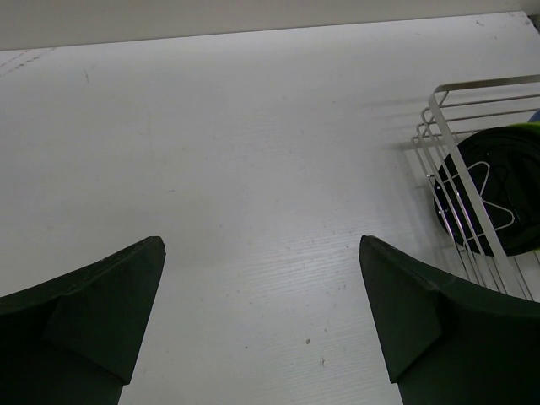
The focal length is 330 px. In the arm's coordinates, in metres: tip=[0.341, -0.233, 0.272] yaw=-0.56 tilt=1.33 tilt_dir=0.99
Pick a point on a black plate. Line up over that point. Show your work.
Black plate: pixel (509, 148)
Spot straight below the gripper: (247, 314)
Gap right in the image ≈ 0.287 m
Gap up in the image ≈ 0.167 m
Image right, in the arm's axes = (cos(yaw), sin(yaw)) = (cos(-0.56), sin(-0.56)) = (0.847, -0.531)
Image up, in the arm's axes = (-sin(yaw), cos(yaw)) = (0.531, 0.847)
Move = gap right · image right + gap up · image up = 0.287 · (0.847, -0.531) + 0.167 · (0.531, 0.847) = (0.332, -0.011) m
Goal = tip + move = (0.341, -0.233) + (0.332, -0.011) = (0.673, -0.244) m
Length of the move = √(0.332² + (-0.011)²) = 0.332 m
Lined up before the move (within 0.02 m)? 0.332 ≥ 0.02, so no
